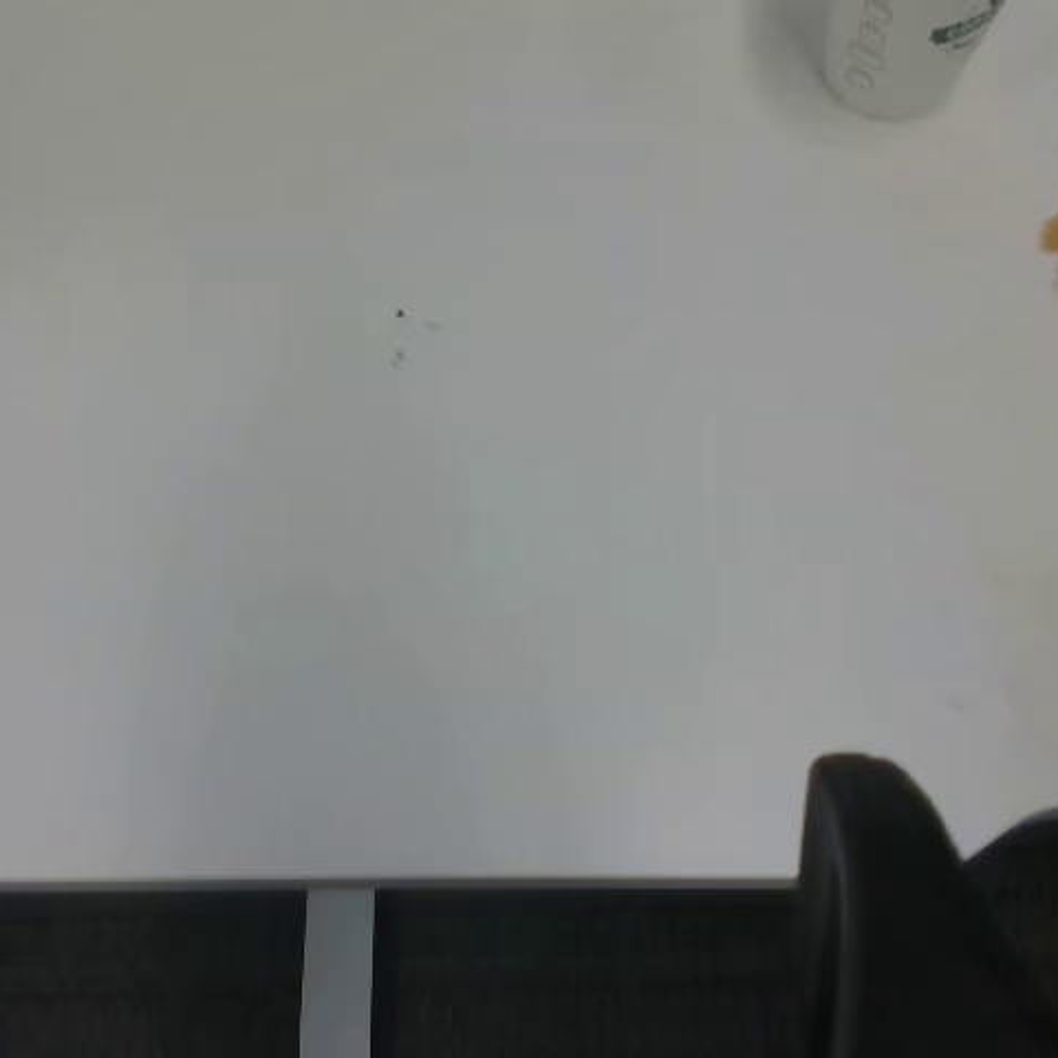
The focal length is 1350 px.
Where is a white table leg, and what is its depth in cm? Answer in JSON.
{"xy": [329, 964], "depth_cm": 135.7}
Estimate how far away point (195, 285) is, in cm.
57.9
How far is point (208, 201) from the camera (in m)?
0.598
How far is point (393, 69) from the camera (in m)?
0.632
